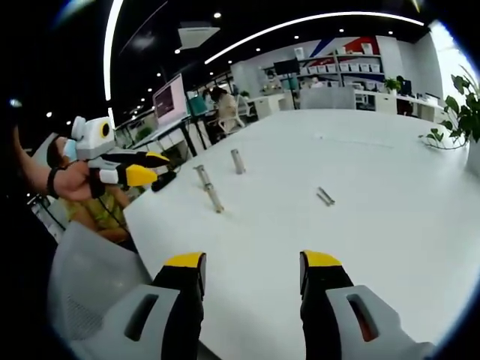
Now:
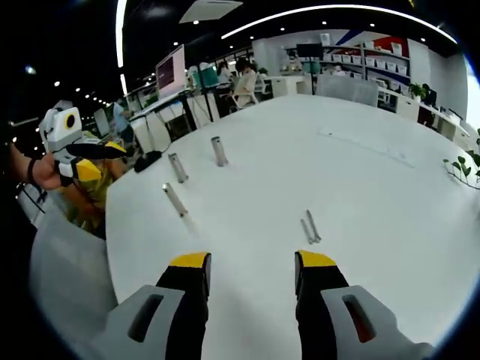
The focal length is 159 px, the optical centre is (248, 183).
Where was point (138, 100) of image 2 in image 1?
[128, 132]
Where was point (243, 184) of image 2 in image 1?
[265, 182]
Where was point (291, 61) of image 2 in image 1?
[270, 80]
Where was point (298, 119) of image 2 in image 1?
[292, 131]
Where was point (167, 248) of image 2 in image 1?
[215, 238]
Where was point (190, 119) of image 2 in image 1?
[190, 145]
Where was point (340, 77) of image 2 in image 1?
[318, 88]
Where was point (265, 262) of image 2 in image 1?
[303, 224]
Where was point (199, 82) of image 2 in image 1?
[189, 111]
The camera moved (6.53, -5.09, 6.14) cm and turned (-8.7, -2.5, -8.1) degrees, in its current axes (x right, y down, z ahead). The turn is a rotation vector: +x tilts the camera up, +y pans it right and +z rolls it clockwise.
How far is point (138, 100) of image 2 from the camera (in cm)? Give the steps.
In image 1: (128, 132)
Lens distortion: too large to triangulate
Estimated depth ≈ 363.7 cm
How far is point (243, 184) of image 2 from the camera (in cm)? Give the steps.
In image 1: (265, 182)
Lens distortion: small
Without the rotation = (265, 182) rotated by (8.7, 2.5, 8.1) degrees = (274, 161)
Parallax in x = 274 − 243 = 31 px
Pixels from centre = 274 − 248 = 26 px
Depth = (focal length × move right − pixels from centre × move ahead) ÷ parallax = (159 × 6.53 − 26 × 6.14) ÷ 31 = (1038.27 − 159.64) ÷ 31 = 878.63 ÷ 31 = 28.3 cm
